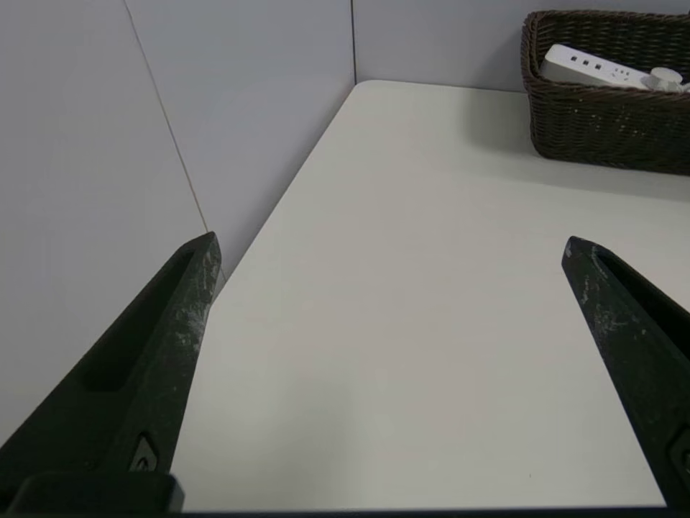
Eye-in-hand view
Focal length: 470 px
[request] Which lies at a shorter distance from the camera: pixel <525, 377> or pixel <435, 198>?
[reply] pixel <525, 377>
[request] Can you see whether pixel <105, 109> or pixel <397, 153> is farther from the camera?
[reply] pixel <397, 153>
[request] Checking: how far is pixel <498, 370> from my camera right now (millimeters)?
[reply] 330 mm
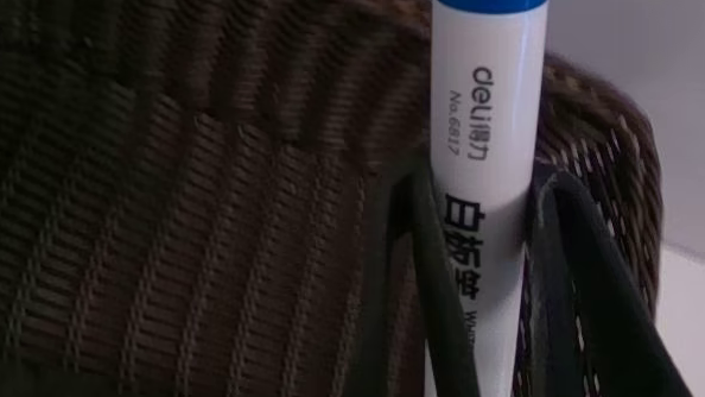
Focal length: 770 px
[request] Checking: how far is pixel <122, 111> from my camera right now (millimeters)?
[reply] 338 mm
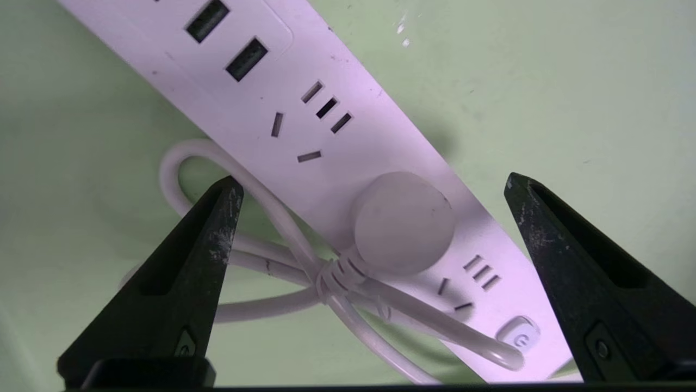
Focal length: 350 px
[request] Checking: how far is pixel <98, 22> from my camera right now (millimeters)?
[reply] 87 mm
